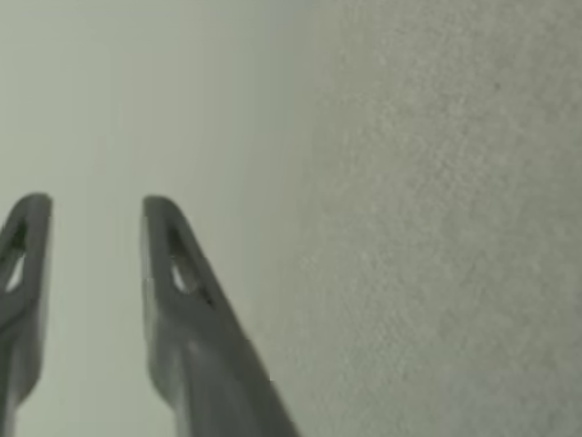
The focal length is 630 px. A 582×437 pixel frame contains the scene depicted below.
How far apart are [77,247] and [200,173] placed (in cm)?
20.7

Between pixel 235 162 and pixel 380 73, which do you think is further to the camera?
pixel 235 162

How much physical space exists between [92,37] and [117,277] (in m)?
0.378

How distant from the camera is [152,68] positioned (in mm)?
704

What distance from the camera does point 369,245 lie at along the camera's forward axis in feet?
0.978

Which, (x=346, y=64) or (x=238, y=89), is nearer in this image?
(x=346, y=64)

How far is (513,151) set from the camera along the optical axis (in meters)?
0.207

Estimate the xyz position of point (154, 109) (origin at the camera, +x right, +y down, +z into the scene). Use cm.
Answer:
(-16.0, -13.1, 73.8)

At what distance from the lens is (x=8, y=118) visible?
0.691 metres

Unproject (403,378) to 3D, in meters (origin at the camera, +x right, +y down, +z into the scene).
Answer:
(0.042, 0.062, 0.273)

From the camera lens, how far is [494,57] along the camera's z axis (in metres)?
0.213

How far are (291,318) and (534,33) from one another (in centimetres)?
25.1

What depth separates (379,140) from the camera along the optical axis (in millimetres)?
290

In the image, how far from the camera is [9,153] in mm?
721

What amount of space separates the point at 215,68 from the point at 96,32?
14.5 cm

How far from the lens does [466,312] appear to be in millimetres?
232

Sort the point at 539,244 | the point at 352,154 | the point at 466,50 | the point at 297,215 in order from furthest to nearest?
the point at 297,215 > the point at 352,154 > the point at 466,50 > the point at 539,244

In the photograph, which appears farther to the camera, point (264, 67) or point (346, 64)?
point (264, 67)

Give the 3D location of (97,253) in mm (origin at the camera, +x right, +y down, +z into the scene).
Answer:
(-267, 50, 859)

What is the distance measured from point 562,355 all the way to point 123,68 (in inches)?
23.57

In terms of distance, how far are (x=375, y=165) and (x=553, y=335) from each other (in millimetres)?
115

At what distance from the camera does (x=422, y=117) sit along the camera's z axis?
25.4 cm

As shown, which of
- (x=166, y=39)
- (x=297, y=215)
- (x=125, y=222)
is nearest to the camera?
(x=297, y=215)
